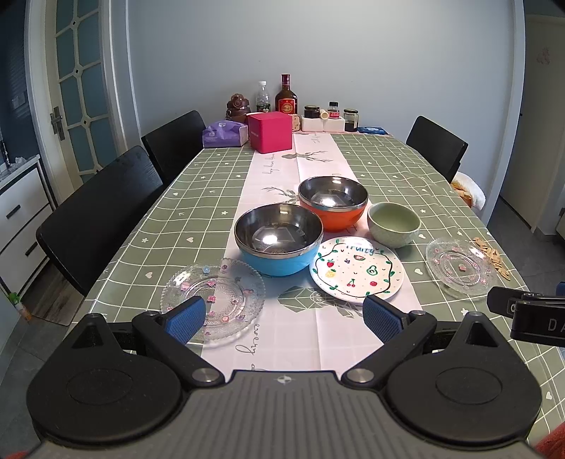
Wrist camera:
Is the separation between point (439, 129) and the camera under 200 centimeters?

yes

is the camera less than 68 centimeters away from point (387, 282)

yes

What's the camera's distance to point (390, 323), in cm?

10.4 centimeters

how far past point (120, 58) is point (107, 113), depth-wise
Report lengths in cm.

29.8 centimeters

